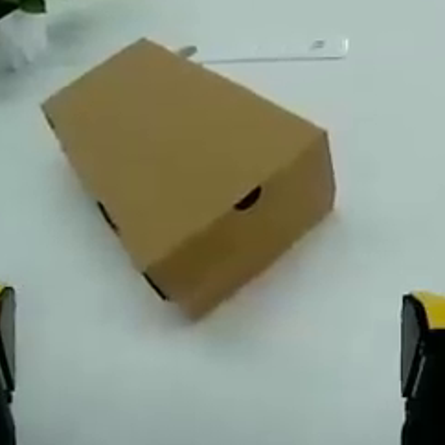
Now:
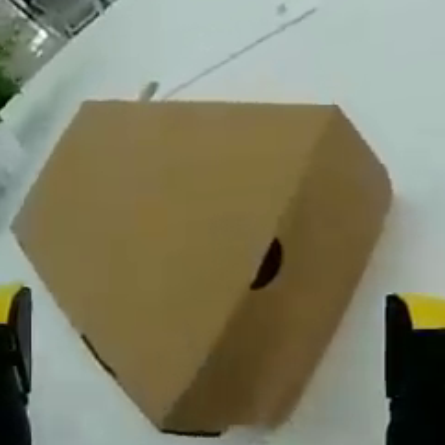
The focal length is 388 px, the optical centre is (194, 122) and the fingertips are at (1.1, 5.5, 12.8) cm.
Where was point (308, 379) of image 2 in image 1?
[231, 293]
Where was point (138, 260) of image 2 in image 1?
[160, 165]
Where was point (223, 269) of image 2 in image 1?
[215, 191]
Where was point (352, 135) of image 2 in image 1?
[326, 156]
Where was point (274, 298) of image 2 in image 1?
[240, 223]
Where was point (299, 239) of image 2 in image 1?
[268, 198]
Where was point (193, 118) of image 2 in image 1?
[223, 92]
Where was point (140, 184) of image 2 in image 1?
[175, 119]
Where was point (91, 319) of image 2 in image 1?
[106, 188]
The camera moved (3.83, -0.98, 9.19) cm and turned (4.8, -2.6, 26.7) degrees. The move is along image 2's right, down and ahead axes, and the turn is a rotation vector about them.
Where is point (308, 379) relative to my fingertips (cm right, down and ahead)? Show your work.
Same point in image 1: (231, 293)
Lens distortion: too large to triangulate
Depth: about 17.1 cm
Right of the camera: about 6.2 cm
Down from the camera: about 14.1 cm
Offset = (right, down, depth) - fingertips = (6.2, 14.1, 17.1) - (1.1, 5.5, 12.8) = (5.1, 8.6, 4.3) cm
Between the fingers? no
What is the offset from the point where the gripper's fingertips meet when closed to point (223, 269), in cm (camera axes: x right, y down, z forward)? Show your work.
Same point in image 1: (215, 191)
Lens distortion: too large to triangulate
Depth: about 14.9 cm
Right of the camera: about 1.2 cm
Down from the camera: about 6.0 cm
Offset = (right, down, depth) - fingertips = (1.2, 6.0, 14.9) - (1.1, 5.5, 12.8) = (0.1, 0.5, 2.1) cm
Between the fingers? no
